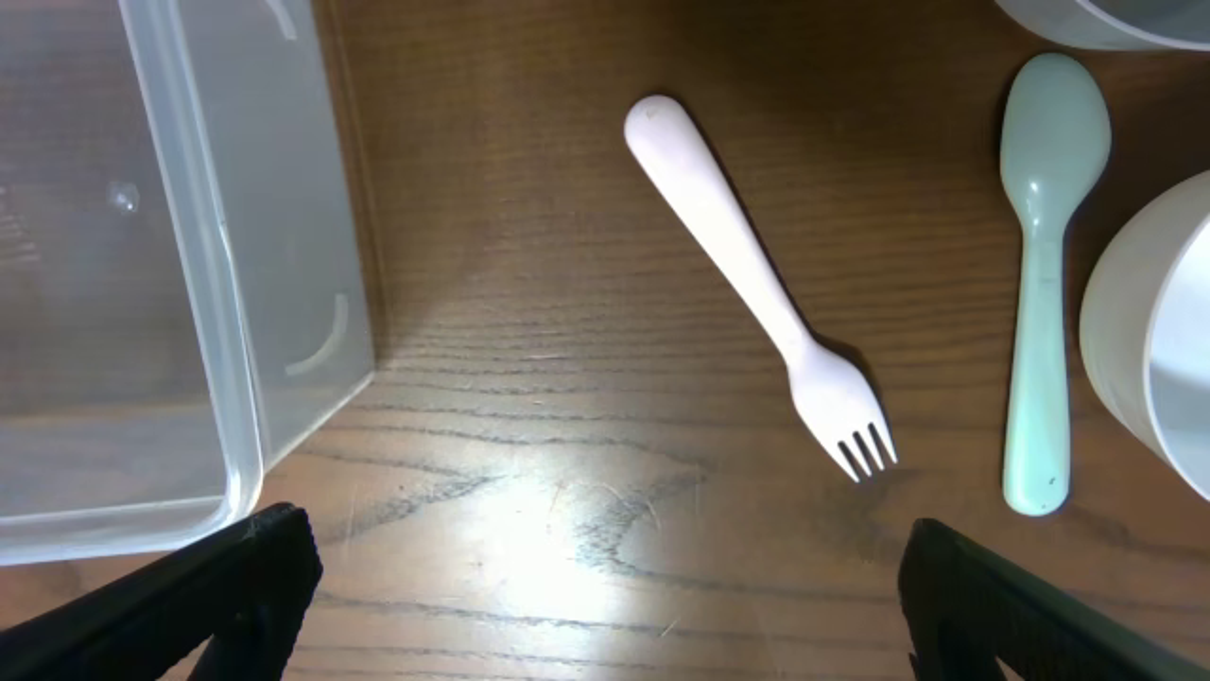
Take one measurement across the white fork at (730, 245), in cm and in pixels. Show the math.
Physical size ≈ 15.9 cm
Opposite edges: (635, 104), (880, 468)
Size in the image = √((880 − 635)² + (468 − 104)²) = 439 px
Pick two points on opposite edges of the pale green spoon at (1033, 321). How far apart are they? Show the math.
Physical size ≈ 15.6 cm
Opposite edges: (1011, 507), (1066, 58)
Size in the image = √((1066 − 1011)² + (507 − 58)²) = 452 px
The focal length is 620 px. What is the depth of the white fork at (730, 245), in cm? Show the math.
Distance from the camera = focal length × physical size ÷ size in the image = 620 × 15.9 ÷ 439 = 22.5 cm
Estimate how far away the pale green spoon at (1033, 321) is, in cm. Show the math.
Distance from the camera = focal length × physical size ÷ size in the image = 620 × 15.6 ÷ 452 = 21.4 cm
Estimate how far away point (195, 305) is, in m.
0.235
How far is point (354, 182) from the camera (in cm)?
22.2
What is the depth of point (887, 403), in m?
0.226
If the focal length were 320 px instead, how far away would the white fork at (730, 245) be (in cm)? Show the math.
Distance from the camera = focal length × physical size ÷ size in the image = 320 × 15.9 ÷ 439 = 11.6 cm
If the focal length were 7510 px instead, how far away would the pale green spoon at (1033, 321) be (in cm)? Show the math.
Distance from the camera = focal length × physical size ÷ size in the image = 7510 × 15.6 ÷ 452 = 259.2 cm
